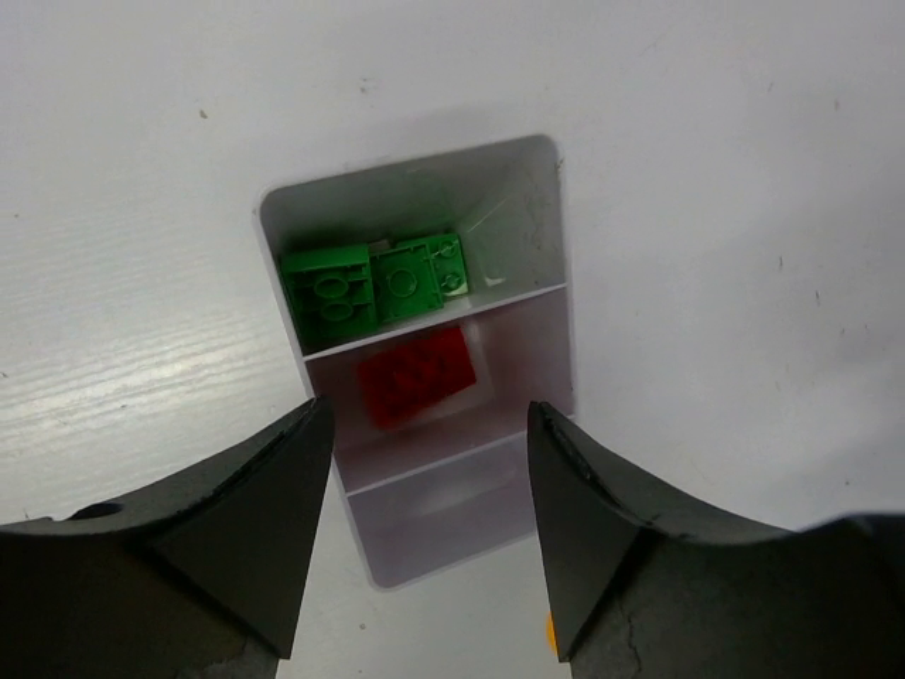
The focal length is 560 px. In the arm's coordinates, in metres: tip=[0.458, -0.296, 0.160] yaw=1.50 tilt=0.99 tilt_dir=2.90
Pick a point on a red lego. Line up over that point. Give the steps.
Red lego: pixel (403, 381)
Where the gripper would land: (383, 401)
Gap right in the image ≈ 0.008 m
Gap up in the image ≈ 0.009 m
Image right, in the arm's axes = (cos(yaw), sin(yaw)) = (cos(1.50), sin(1.50)) = (0.071, 0.997)
Image up, in the arm's axes = (-sin(yaw), cos(yaw)) = (-0.997, 0.071)
Move = gap right * image right + gap up * image up = 0.008 * (0.071, 0.997) + 0.009 * (-0.997, 0.071) = (-0.008, 0.009) m
Target = tip + move = (0.458, -0.296) + (-0.008, 0.009) = (0.450, -0.287) m
Distance to move = sqrt((-0.008)^2 + 0.009^2) = 0.012 m
Lined up before moving (within 0.02 m)? 0.012 < 0.02, so yes
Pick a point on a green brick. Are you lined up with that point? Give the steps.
Green brick: pixel (328, 283)
Where the gripper would land: (383, 401)
Gap right in the image ≈ -0.026 m
Gap up in the image ≈ 0.046 m
Image right, in the arm's axes = (cos(yaw), sin(yaw)) = (cos(1.50), sin(1.50)) = (0.071, 0.997)
Image up, in the arm's axes = (-sin(yaw), cos(yaw)) = (-0.997, 0.071)
Move = gap right * image right + gap up * image up = -0.026 * (0.071, 0.997) + 0.046 * (-0.997, 0.071) = (-0.048, -0.023) m
Target = tip + move = (0.458, -0.296) + (-0.048, -0.023) = (0.410, -0.319) m
Distance to move = sqrt((-0.048)^2 + (-0.023)^2) = 0.053 m
Lined up (within 0.02 m)? 0.053 >= 0.02, so no
